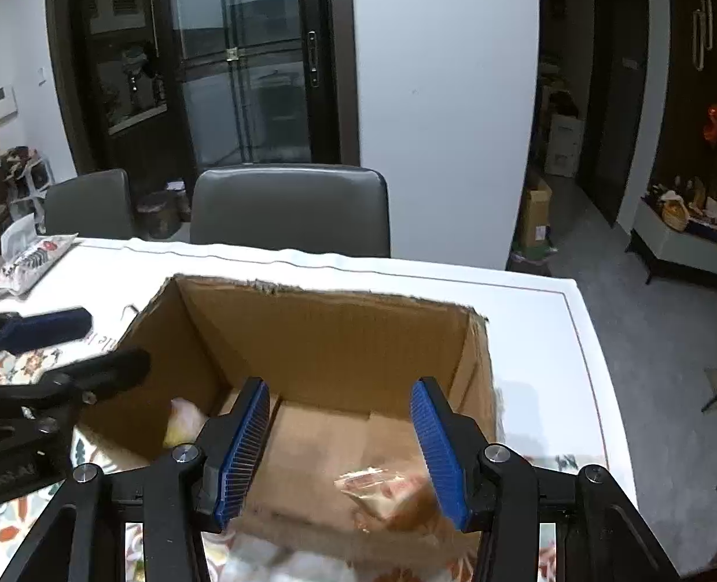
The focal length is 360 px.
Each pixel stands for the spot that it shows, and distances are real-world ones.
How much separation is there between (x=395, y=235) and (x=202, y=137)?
0.960 m

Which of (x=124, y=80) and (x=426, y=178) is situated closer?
(x=426, y=178)

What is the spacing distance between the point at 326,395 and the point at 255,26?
135.8 cm

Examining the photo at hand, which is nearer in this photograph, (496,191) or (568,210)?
(496,191)

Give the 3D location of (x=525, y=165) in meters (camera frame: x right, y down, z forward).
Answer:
(0.592, -0.438, 1.104)

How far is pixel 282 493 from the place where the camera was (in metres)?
0.264

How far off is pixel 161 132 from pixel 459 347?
254.1cm

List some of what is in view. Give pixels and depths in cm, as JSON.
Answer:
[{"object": "printed bag", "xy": [35, 261], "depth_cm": 51.5}]

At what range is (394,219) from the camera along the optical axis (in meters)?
1.347

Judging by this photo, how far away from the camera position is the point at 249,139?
4.445 ft

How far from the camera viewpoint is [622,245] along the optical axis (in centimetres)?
194.7

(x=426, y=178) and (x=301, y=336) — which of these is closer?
(x=301, y=336)

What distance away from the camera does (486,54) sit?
35.16 inches

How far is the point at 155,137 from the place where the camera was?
6.441ft

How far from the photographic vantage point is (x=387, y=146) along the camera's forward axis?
1.171 m

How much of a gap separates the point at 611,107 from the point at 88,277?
322.9 centimetres

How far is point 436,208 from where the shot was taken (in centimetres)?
128.5

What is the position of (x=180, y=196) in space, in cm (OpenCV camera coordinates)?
(-118.3, -63.5, 211.1)
